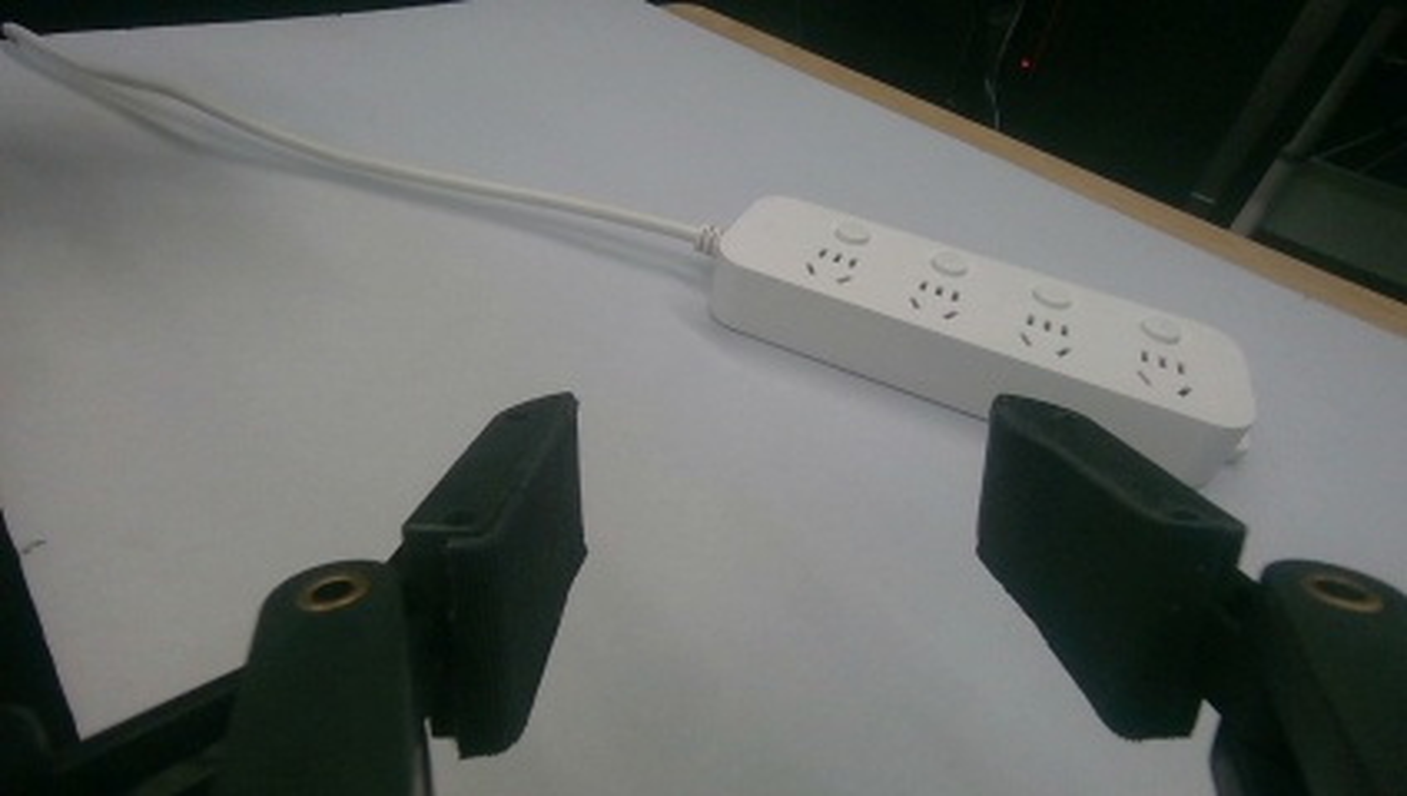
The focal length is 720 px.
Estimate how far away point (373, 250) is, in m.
0.306
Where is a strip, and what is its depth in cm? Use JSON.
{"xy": [980, 323], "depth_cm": 26.1}
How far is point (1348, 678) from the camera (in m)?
0.055
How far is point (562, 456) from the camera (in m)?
0.090
